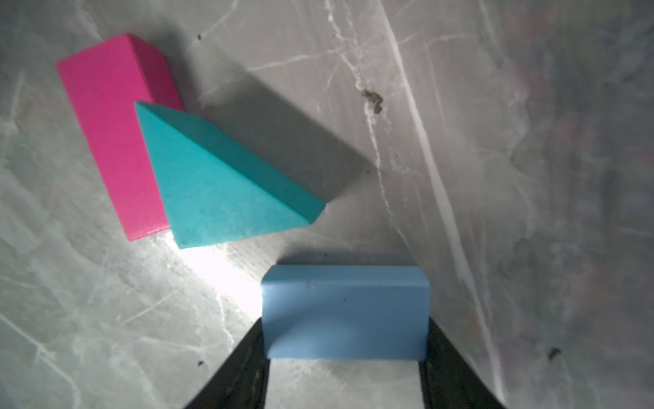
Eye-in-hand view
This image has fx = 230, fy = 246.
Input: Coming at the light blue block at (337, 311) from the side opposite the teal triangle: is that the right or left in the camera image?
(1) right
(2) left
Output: 1
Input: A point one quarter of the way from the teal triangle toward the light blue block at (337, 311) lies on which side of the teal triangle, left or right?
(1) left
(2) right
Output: 2
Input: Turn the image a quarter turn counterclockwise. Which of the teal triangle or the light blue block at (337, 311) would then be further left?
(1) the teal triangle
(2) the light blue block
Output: 1
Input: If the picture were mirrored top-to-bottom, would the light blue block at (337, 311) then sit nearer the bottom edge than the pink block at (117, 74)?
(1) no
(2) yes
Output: 1
